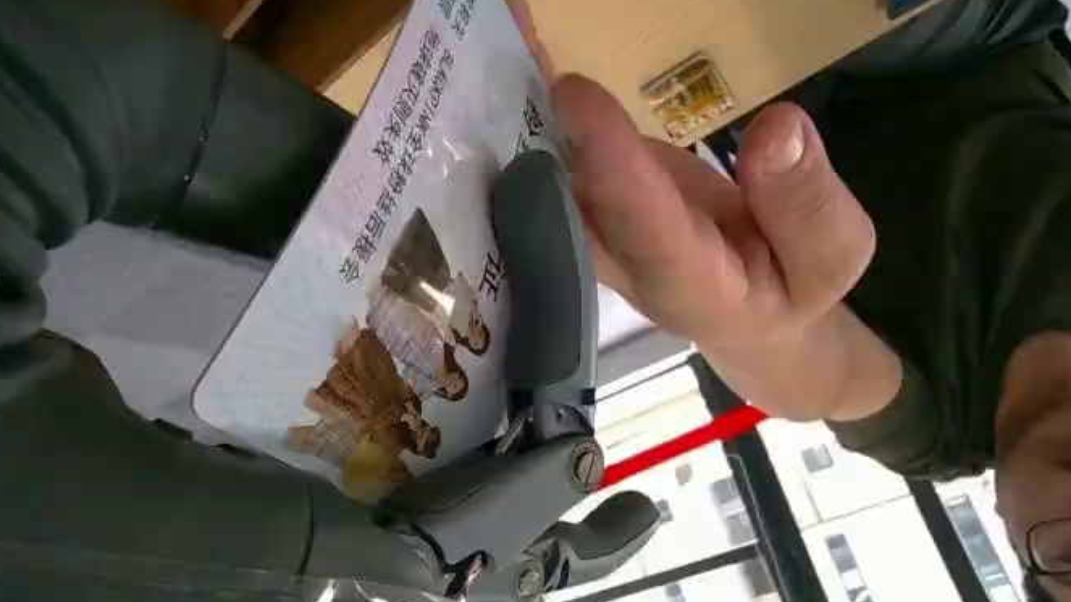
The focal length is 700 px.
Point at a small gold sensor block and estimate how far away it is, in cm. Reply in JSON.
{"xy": [687, 94], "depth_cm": 53.1}
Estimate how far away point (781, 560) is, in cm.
302.2
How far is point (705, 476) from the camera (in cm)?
339.5
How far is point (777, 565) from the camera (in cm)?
301.1
